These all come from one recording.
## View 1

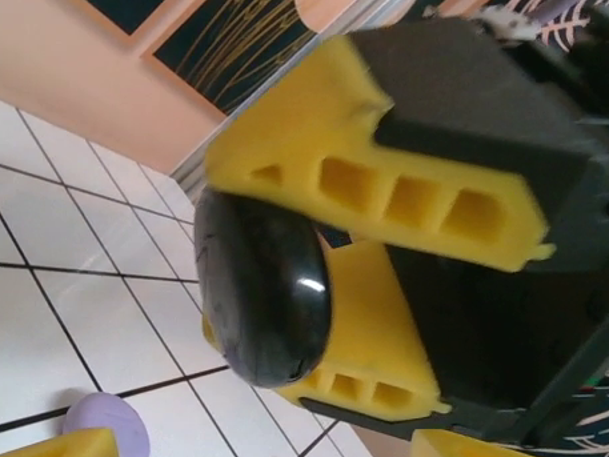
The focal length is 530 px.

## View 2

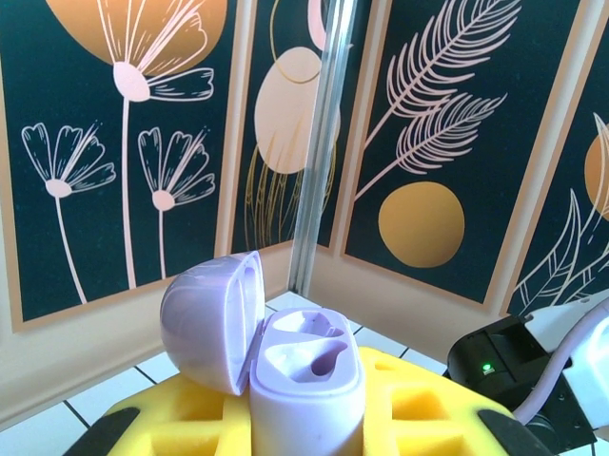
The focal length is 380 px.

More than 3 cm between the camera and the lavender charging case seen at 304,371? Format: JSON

{"estimate": true}

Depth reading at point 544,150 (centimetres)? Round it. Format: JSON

{"estimate_cm": 62}

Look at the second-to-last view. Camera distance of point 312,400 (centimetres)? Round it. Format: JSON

{"estimate_cm": 14}

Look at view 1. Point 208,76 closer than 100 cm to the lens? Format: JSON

{"estimate": true}

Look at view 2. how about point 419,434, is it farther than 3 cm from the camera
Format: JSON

{"estimate": true}

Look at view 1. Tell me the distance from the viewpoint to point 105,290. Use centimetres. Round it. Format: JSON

{"estimate_cm": 38}

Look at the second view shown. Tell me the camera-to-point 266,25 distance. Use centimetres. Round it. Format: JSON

{"estimate_cm": 64}

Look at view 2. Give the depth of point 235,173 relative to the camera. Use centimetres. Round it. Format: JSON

{"estimate_cm": 68}

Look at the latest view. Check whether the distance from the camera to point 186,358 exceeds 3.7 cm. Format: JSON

{"estimate": true}

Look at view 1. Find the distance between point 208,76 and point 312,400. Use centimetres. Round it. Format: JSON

{"estimate_cm": 60}

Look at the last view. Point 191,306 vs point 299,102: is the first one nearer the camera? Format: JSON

{"estimate": true}

